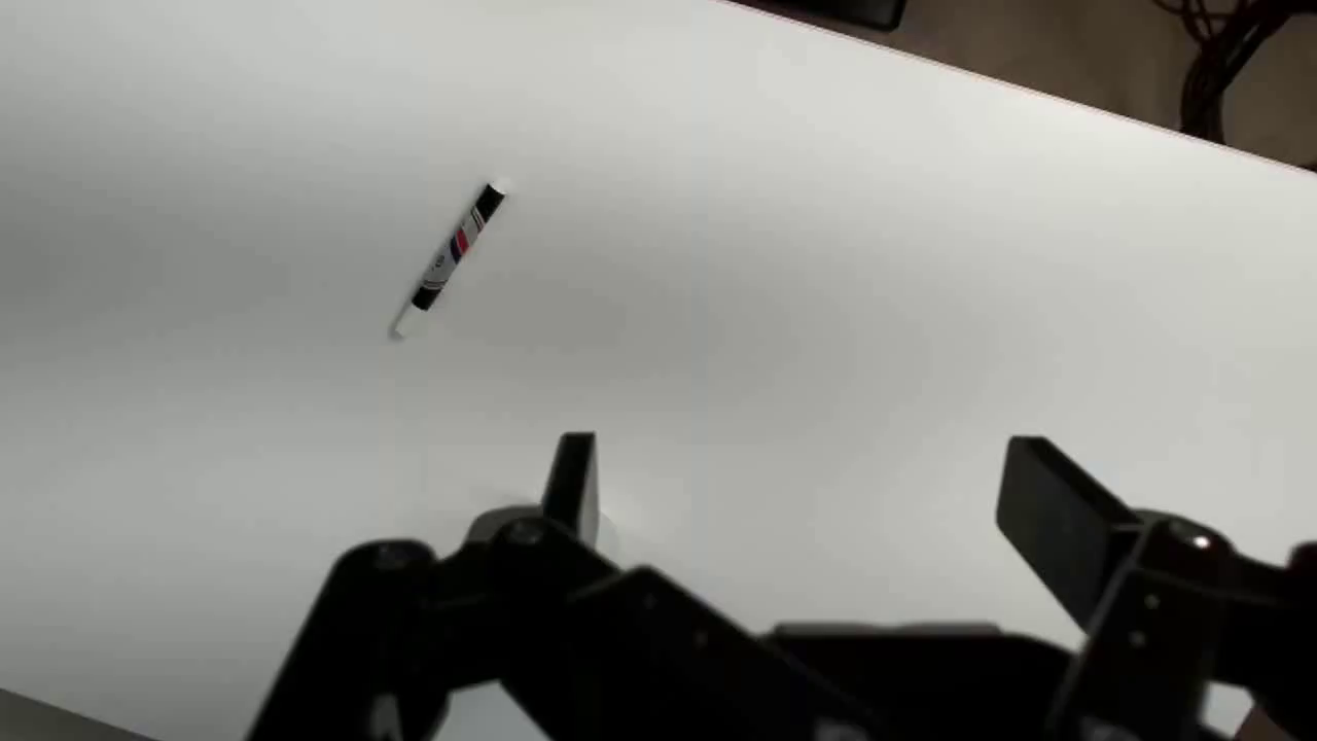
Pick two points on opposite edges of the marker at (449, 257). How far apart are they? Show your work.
True size ≈ 15.2 cm
Endpoints: (397, 335), (501, 181)
Apparent size = √((501 - 397)² + (335 - 181)²) = 186 px
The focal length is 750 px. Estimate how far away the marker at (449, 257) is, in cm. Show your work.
Depth = focal length · true size / apparent size = 750 · 15.2 / 186 = 61.3 cm
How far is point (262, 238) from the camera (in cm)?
60.7
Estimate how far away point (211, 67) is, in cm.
57.5
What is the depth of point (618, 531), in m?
0.641
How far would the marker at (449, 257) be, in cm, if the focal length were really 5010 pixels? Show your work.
Depth = focal length · true size / apparent size = 5010 · 15.2 / 186 = 409.4 cm
